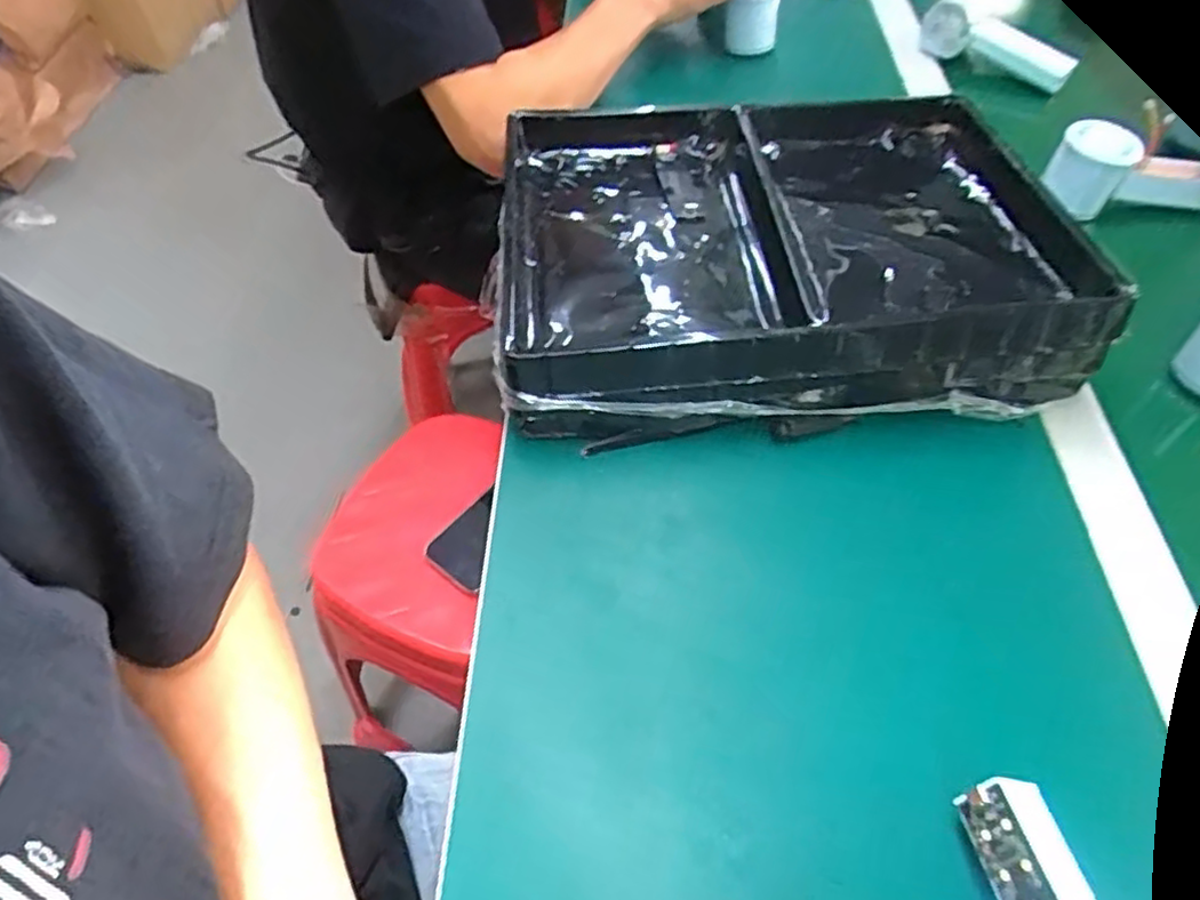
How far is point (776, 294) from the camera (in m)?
0.518
